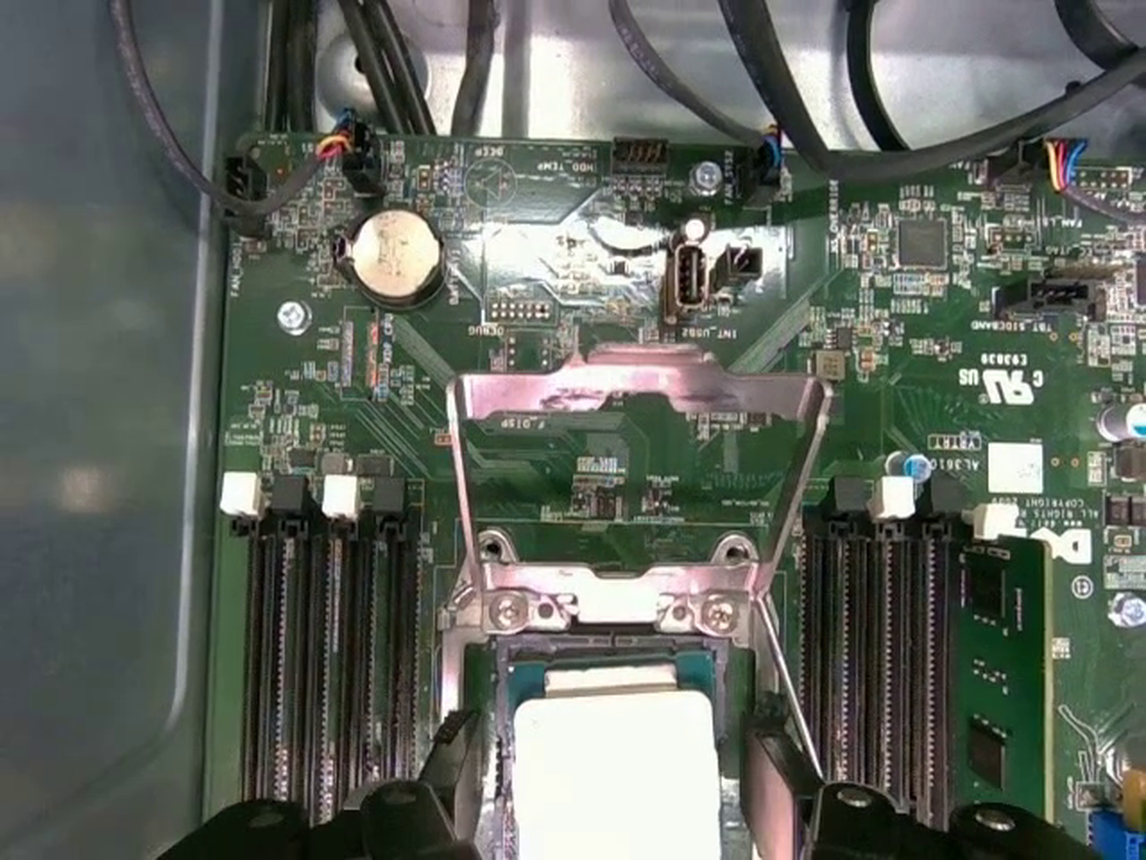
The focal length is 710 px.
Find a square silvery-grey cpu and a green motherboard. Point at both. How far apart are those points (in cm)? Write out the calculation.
Square silvery-grey cpu: at (613, 773), depth ~ 15.0 cm
Green motherboard: at (573, 251), depth ~ 16.6 cm
Gap in the image plane ~ 11.5 cm
Depth gap = 16.6 - 15.0 = 1.6 cm
Distance = sqrt(gap in the image plane**2 + depth gap**2) = sqrt(11.5**2 + 1.6**2) = 11.6 cm
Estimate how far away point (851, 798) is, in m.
0.099
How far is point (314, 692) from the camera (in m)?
0.158
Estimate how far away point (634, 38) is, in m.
0.117
